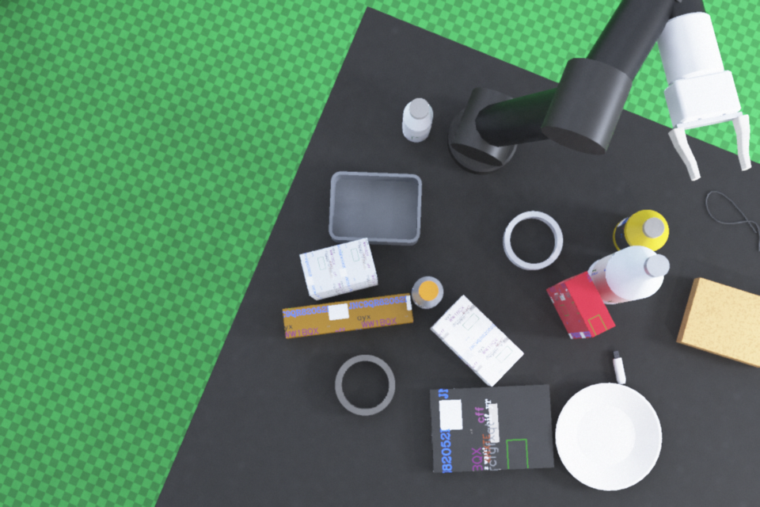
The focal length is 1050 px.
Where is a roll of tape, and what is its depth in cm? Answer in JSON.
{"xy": [342, 396], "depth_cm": 165.1}
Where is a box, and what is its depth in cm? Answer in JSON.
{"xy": [580, 306], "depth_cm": 151.4}
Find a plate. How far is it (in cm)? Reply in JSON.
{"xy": [608, 436], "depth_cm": 166.3}
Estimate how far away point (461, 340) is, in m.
1.613
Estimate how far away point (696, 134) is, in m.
2.490
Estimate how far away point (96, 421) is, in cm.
243.4
